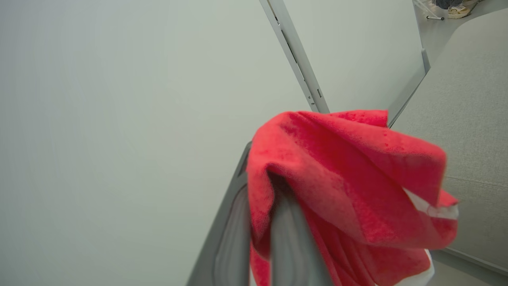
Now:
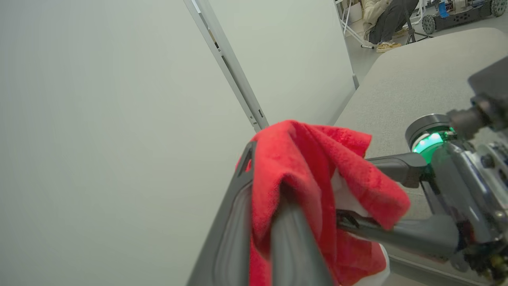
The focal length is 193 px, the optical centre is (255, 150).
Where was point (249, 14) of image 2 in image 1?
out of view
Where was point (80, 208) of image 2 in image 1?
[149, 182]
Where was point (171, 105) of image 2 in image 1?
[231, 83]
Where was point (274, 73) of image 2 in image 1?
[335, 48]
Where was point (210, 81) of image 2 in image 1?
[268, 58]
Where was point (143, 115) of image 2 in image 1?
[205, 93]
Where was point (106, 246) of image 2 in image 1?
[169, 218]
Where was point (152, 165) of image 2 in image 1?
[211, 144]
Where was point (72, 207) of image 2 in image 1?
[142, 180]
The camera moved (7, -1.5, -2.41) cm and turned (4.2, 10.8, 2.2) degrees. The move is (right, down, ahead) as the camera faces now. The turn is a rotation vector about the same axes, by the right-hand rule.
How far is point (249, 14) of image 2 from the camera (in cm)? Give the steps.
In image 1: out of view, so can't triangulate
Depth by eye ≈ 74.8 cm
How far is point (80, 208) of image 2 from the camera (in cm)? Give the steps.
In image 1: (149, 182)
Lens distortion: too large to triangulate
Depth by eye ≈ 44.4 cm
